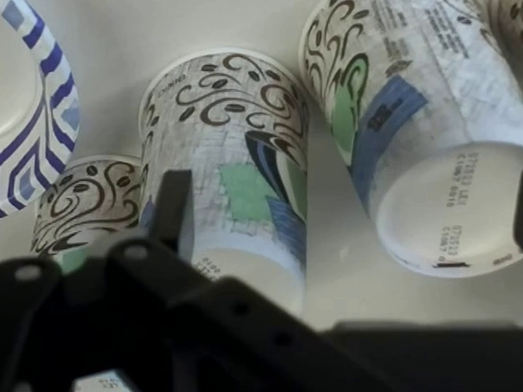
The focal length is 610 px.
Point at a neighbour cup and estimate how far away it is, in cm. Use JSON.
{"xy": [408, 77], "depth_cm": 20.5}
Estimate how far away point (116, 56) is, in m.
0.29
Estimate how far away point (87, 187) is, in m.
0.31
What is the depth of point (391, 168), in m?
0.19
